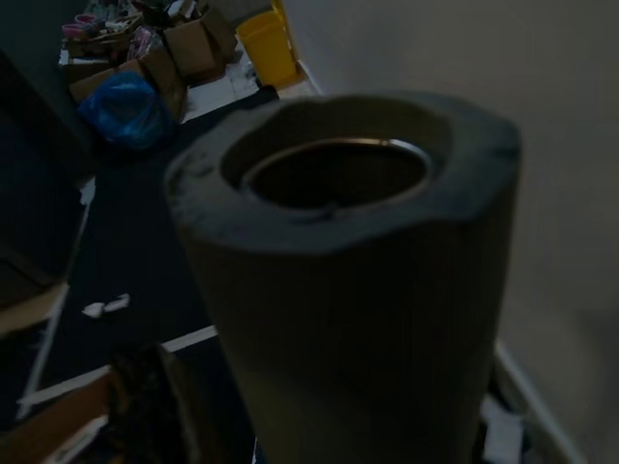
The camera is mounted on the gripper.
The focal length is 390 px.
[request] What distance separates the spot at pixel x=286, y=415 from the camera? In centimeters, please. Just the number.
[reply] 8.1
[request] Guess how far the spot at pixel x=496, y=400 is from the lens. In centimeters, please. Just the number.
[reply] 70.4
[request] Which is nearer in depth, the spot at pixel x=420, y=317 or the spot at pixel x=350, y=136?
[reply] spot at pixel x=420, y=317
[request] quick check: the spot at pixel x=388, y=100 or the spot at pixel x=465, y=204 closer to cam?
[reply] spot at pixel x=465, y=204
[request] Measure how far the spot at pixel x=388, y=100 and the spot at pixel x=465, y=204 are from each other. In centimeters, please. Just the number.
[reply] 3.7
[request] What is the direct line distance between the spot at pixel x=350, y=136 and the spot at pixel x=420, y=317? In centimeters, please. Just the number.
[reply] 4.8
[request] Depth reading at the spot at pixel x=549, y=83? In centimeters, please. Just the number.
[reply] 33.2
